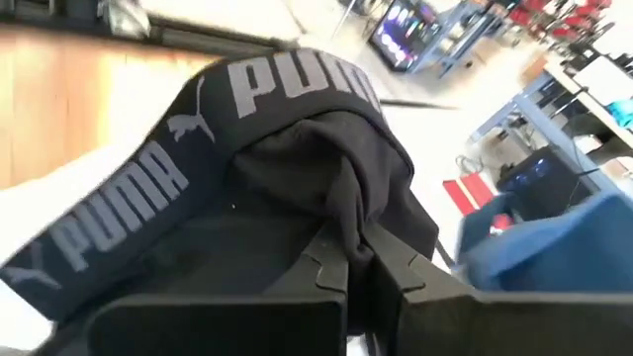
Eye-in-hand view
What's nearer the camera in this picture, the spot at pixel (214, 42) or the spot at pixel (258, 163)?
The spot at pixel (258, 163)
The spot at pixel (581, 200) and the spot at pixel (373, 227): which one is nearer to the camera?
The spot at pixel (373, 227)
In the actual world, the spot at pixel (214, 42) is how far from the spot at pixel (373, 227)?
~22.9 in
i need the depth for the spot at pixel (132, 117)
~16.3 in
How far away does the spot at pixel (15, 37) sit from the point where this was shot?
~16.0 in
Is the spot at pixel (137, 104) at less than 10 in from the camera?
No
